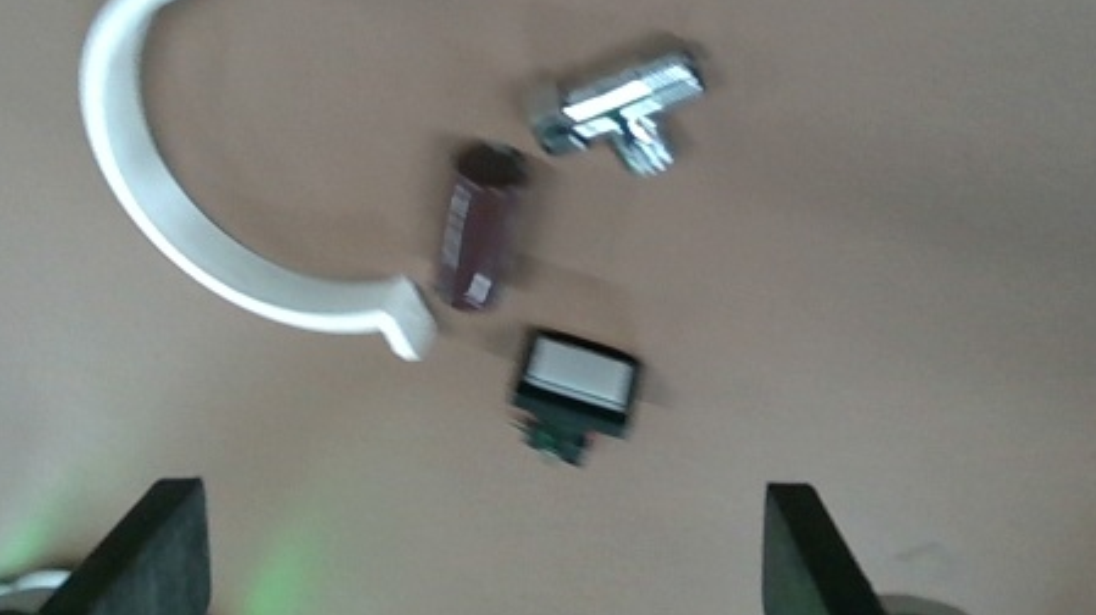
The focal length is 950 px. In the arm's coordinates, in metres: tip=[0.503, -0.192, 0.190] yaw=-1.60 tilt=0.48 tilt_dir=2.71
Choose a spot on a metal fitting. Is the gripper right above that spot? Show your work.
Metal fitting: at (618, 103)
Going straight down, the gripper lands at: (618, 96)
Gap right in the image: about 0.000 m
Gap up in the image: about -0.002 m
Image right, in the arm's axes = (cos(yaw), sin(yaw)) = (cos(-1.60), sin(-1.60)) = (-0.029, -1.000)
Image up, in the arm's axes = (-sin(yaw), cos(yaw)) = (1.000, -0.029)
Move = gap right * image right + gap up * image up = 0.000 * (-0.029, -1.000) + (-0.002) * (1.000, -0.029) = (-0.002, 0.000) m
New position = tip + move = (0.503, -0.192) + (-0.002, 0.000) = (0.501, -0.192) m
Distance to move = sqrt((-0.002)^2 + 0.000^2) = 0.002 m
Lined up (within 0.02 m)? 0.002 < 0.02, so yes
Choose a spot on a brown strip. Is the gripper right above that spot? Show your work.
Brown strip: at (479, 223)
Going straight down, the gripper lands at: (618, 96)
Gap right in the image: about -0.050 m
Gap up in the image: about -0.051 m
Image right, in the arm's axes = (cos(yaw), sin(yaw)) = (cos(-1.60), sin(-1.60)) = (-0.029, -1.000)
Image up, in the arm's axes = (-sin(yaw), cos(yaw)) = (1.000, -0.029)
Move = gap right * image right + gap up * image up = -0.050 * (-0.029, -1.000) + (-0.051) * (1.000, -0.029) = (-0.050, 0.051) m
New position = tip + move = (0.503, -0.192) + (-0.050, 0.051) = (0.453, -0.141) m
Distance to move = sqrt((-0.050)^2 + 0.051^2) = 0.071 m
Lined up (within 0.02 m)? 0.071 >= 0.02, so no
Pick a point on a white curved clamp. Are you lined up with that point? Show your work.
White curved clamp: at (164, 201)
Going straight down, the gripper lands at: (618, 96)
Gap right in the image: about -0.189 m
Gap up in the image: about -0.067 m
Image right, in the arm's axes = (cos(yaw), sin(yaw)) = (cos(-1.60), sin(-1.60)) = (-0.029, -1.000)
Image up, in the arm's axes = (-sin(yaw), cos(yaw)) = (1.000, -0.029)
Move = gap right * image right + gap up * image up = -0.189 * (-0.029, -1.000) + (-0.067) * (1.000, -0.029) = (-0.062, 0.191) m
New position = tip + move = (0.503, -0.192) + (-0.062, 0.191) = (0.441, -0.001) m
Distance to move = sqrt((-0.062)^2 + 0.191^2) = 0.201 m
Lined up (within 0.02 m)? 0.201 >= 0.02, so no
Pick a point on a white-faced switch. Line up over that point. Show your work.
White-faced switch: at (577, 391)
Going straight down, the gripper lands at: (618, 96)
Gap right in the image: about -0.013 m
Gap up in the image: about -0.129 m
Image right, in the arm's axes = (cos(yaw), sin(yaw)) = (cos(-1.60), sin(-1.60)) = (-0.029, -1.000)
Image up, in the arm's axes = (-sin(yaw), cos(yaw)) = (1.000, -0.029)
Move = gap right * image right + gap up * image up = -0.013 * (-0.029, -1.000) + (-0.129) * (1.000, -0.029) = (-0.129, 0.017) m
New position = tip + move = (0.503, -0.192) + (-0.129, 0.017) = (0.374, -0.175) m
Distance to move = sqrt((-0.129)^2 + 0.017^2) = 0.130 m
Lined up before moving (within 0.02 m)? 0.130 >= 0.02, so no
